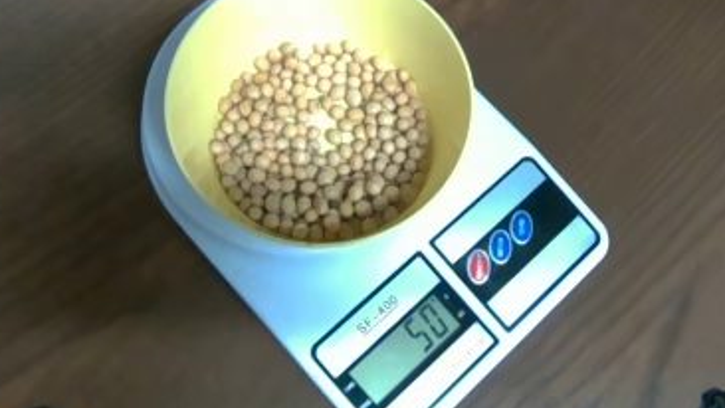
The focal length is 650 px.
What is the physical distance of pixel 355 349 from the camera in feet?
0.929

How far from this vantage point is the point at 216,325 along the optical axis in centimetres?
30.4

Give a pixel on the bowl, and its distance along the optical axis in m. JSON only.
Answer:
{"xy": [195, 56], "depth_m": 0.261}

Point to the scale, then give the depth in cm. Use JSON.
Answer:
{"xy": [543, 262], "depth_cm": 30.3}

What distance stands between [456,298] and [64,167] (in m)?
0.204

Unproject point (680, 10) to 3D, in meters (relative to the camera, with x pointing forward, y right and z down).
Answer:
(0.371, 0.187, -0.114)

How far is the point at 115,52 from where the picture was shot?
13.67 inches

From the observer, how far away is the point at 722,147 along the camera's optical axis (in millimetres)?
345

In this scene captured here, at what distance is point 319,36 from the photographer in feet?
0.978

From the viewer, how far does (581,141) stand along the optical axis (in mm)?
342

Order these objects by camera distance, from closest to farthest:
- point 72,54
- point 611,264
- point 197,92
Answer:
1. point 197,92
2. point 611,264
3. point 72,54

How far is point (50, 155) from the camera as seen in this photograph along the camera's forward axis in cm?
32.8

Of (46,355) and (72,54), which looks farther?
(72,54)

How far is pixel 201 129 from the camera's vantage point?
0.269m

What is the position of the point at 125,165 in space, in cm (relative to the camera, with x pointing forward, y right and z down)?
(32.7, -11.8, -1.9)

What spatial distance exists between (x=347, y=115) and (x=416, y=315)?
0.313 ft

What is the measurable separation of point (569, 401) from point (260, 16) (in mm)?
225

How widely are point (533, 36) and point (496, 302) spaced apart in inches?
6.22

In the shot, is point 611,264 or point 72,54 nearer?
point 611,264
